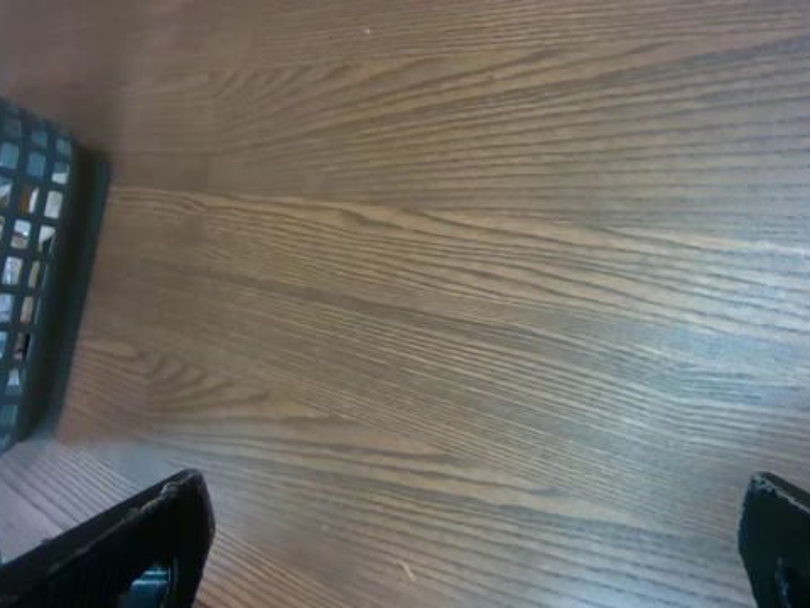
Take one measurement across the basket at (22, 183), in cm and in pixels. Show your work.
Real span ≈ 33.3 cm
Edges: (23, 110), (23, 439)
Apparent span = 439 - 110 = 329 px
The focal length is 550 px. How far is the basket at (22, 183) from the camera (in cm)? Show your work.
Depth = focal length × real span / apparent span = 550 × 33.3 / 329 = 55.7 cm
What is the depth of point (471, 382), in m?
0.368
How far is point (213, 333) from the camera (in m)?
0.493
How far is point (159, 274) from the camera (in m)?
0.543
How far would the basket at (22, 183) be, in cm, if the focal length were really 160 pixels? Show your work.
Depth = focal length × real span / apparent span = 160 × 33.3 / 329 = 16.2 cm
